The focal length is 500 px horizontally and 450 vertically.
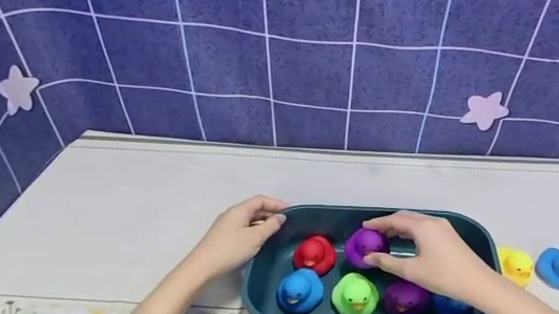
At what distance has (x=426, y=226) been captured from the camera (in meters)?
0.439

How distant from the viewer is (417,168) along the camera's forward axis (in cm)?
68.2

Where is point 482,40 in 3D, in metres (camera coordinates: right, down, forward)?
(0.241, -0.154, 0.564)

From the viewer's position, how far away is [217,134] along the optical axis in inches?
29.48

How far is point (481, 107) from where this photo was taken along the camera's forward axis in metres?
0.627

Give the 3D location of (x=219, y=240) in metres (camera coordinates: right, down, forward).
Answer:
(-0.054, 0.087, 0.489)

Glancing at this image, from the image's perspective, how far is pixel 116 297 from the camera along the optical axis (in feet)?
1.831

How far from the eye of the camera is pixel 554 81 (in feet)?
1.895

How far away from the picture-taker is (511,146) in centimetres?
67.3

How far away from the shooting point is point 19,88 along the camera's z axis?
0.692 meters

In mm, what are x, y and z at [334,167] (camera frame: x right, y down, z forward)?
(77, 16, 691)

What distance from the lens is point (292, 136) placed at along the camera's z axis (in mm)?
737

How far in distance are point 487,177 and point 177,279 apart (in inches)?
16.98
